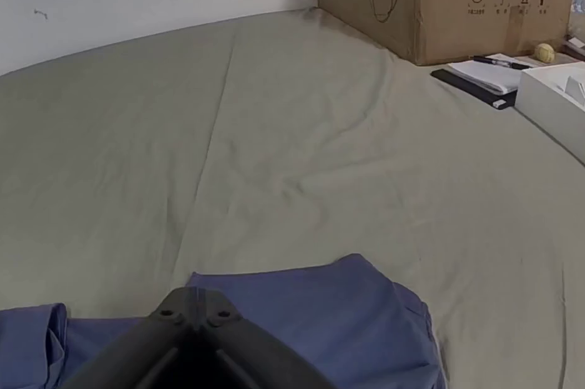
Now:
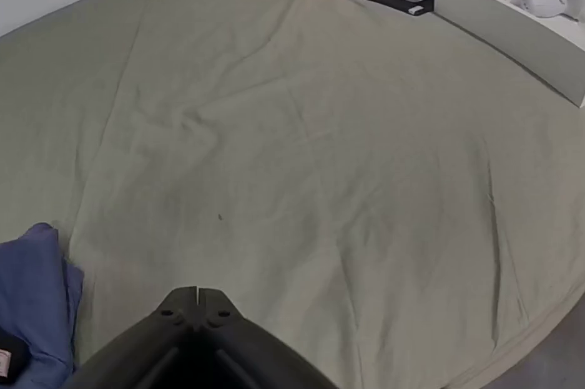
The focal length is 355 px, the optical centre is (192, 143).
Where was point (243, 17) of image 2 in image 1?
[334, 86]
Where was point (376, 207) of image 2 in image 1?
[470, 301]
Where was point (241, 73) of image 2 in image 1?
[340, 147]
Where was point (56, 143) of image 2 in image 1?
[142, 185]
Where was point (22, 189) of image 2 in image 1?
[104, 230]
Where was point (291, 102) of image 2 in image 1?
[392, 186]
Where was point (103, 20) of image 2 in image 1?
[185, 61]
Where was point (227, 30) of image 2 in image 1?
[320, 97]
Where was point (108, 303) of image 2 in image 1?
hidden
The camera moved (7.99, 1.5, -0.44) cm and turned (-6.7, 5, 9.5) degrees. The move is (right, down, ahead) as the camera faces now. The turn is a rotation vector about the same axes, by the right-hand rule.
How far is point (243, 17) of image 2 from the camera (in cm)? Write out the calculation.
Same point in image 1: (334, 86)
Lens distortion: too large to triangulate
Depth ~ 56.3 cm
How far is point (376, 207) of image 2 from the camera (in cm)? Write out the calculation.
Same point in image 1: (470, 301)
Lens distortion: too large to triangulate
Depth ~ 24.6 cm
